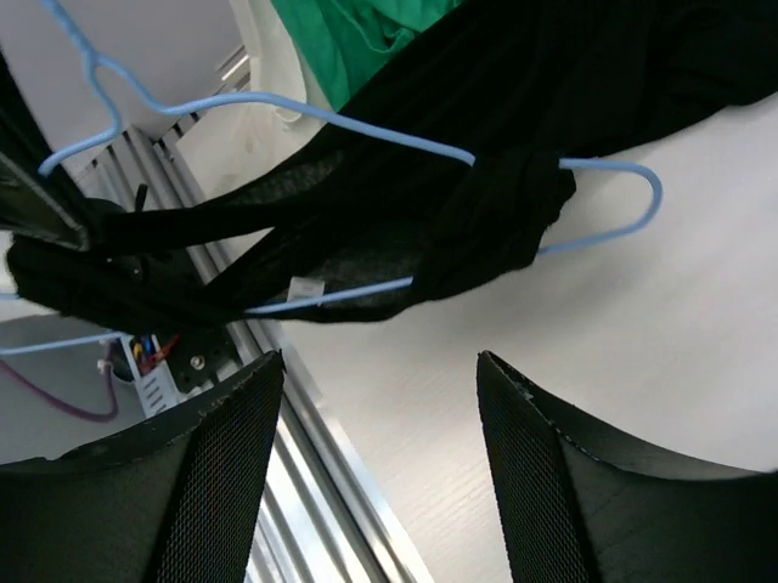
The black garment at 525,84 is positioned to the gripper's right.
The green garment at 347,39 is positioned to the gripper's left.
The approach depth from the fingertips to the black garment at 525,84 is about 24 centimeters.
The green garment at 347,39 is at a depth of 35 centimeters.
